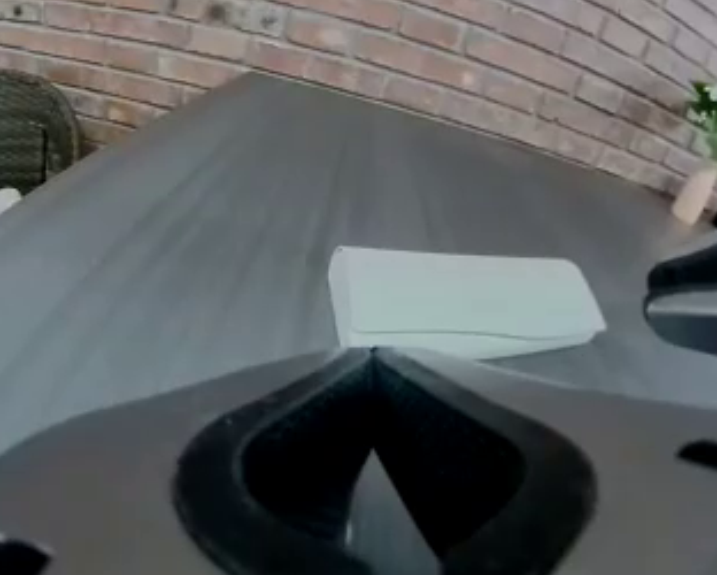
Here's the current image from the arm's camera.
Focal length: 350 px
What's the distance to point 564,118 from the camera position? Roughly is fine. roughly 54 cm
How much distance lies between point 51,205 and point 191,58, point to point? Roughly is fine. roughly 49 cm
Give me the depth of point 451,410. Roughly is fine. roughly 8 cm
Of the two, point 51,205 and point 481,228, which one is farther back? point 481,228
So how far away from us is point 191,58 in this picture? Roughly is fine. roughly 49 cm
